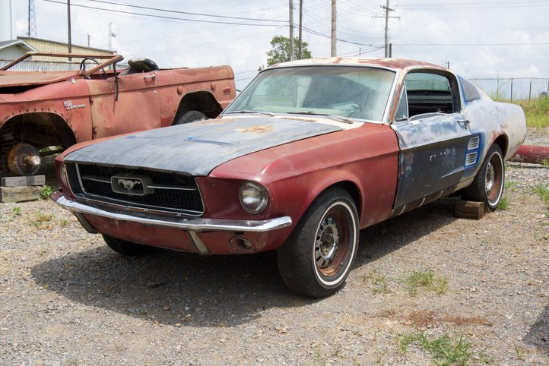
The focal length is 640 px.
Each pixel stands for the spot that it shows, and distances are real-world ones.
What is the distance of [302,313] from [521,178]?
553 cm

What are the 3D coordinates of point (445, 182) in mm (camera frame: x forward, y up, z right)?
(5479, 3, 1450)

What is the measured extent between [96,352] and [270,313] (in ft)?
3.49

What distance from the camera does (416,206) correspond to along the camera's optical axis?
17.0 ft

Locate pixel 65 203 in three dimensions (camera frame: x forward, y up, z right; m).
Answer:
(4.38, -0.14, -1.42)

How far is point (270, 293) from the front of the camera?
13.9ft

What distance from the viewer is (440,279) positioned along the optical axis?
454 centimetres

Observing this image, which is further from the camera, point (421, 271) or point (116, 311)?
point (421, 271)

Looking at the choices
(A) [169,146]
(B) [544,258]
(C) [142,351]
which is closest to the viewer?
(C) [142,351]

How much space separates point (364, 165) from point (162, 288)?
5.26ft

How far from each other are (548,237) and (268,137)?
297 centimetres

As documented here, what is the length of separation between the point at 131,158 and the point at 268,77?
1.95 m

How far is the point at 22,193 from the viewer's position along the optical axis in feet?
23.7

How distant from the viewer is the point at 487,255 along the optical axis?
16.9 feet

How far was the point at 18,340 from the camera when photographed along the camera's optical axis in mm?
3534

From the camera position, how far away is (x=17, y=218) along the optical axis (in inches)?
255

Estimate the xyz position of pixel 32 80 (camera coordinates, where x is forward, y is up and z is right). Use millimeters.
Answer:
(7519, 1191, -2822)

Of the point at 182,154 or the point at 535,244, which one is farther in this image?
the point at 535,244

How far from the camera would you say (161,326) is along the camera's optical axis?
372cm

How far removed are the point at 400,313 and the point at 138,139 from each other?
2103 millimetres

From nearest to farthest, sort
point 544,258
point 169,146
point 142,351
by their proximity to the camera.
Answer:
1. point 142,351
2. point 169,146
3. point 544,258

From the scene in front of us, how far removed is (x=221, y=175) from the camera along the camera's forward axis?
11.8ft
